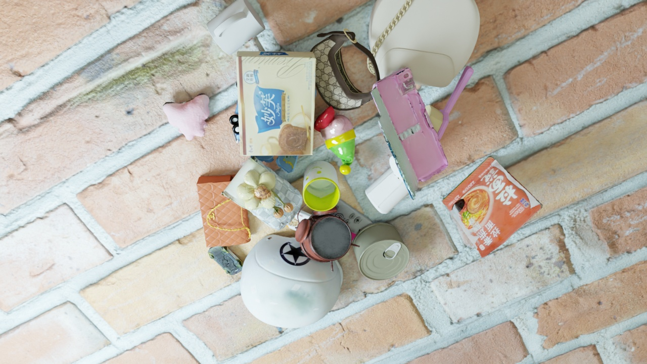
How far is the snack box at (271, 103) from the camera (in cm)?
94.1
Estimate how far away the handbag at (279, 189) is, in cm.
103.8
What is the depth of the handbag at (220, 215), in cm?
111.3
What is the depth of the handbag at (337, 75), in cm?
94.7
